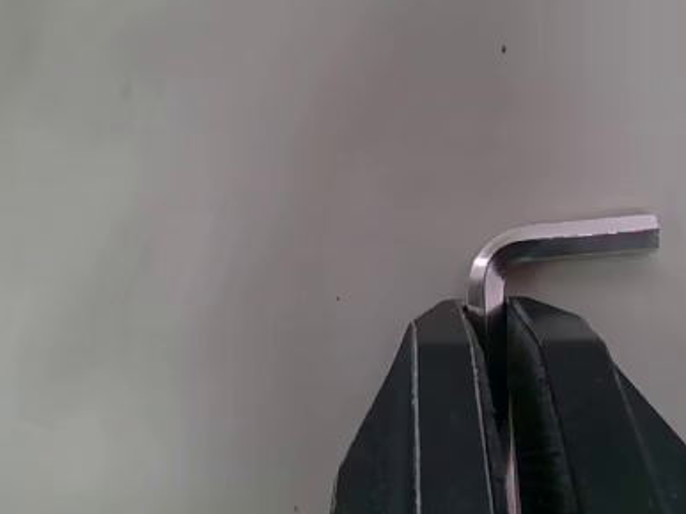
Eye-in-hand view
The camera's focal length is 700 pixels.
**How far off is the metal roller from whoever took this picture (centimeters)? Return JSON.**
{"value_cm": null}

**Give a pixel on the loose hex key, and its distance along the optical axis in centimeters. Return JSON.**
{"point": [562, 238], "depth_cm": 10.1}

**How far back from the lens is point (309, 321) (centimeters)? Return JSON.**
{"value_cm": 10.3}

